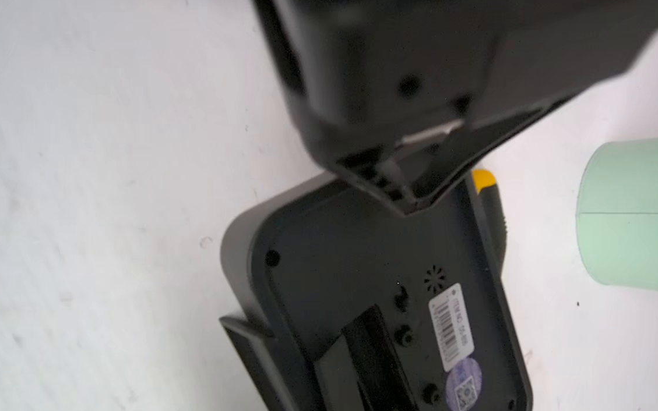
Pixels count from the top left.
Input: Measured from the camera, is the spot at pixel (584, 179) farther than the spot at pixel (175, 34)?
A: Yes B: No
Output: A
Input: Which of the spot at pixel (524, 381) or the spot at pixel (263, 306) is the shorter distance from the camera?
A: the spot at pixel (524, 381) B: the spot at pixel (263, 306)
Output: B
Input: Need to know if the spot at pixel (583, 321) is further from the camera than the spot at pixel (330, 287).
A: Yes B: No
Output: A
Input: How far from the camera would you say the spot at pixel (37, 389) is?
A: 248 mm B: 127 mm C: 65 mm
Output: B
